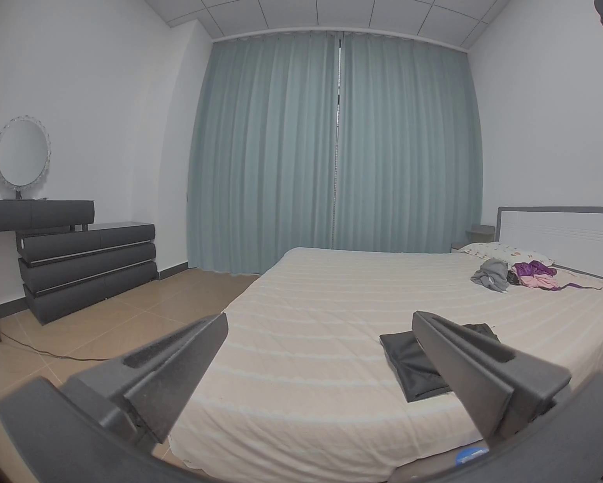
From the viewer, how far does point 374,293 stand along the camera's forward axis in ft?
2.559

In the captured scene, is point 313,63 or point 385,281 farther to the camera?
point 313,63

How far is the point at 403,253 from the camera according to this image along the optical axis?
5.159 feet

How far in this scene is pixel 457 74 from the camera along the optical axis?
1.475m

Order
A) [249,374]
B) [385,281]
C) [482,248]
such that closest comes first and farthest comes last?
[249,374] → [385,281] → [482,248]

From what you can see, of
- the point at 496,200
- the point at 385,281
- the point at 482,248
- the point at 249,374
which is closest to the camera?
the point at 249,374

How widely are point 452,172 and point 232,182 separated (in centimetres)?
236.3

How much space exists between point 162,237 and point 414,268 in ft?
7.283

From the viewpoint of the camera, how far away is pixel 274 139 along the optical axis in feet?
6.289

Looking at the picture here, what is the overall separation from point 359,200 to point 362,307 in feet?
4.694

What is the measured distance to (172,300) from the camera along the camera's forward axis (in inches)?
57.80

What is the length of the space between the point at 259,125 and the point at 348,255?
63.09 inches

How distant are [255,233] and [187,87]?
182.9 cm

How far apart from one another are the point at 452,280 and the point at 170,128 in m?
2.633

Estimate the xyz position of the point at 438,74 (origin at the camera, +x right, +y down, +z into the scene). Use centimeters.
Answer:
(155.0, -189.8, 152.5)

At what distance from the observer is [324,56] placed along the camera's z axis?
1683mm

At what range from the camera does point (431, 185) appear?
176.8 cm

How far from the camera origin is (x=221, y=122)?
197.0 cm

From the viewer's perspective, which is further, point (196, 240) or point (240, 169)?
point (196, 240)

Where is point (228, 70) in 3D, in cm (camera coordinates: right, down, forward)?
(-93.0, -200.6, 185.7)

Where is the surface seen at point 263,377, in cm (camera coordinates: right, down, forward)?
(-7.8, 26.7, 35.8)

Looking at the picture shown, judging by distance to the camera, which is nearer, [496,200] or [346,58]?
[496,200]

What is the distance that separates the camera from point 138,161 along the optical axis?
5.494 ft
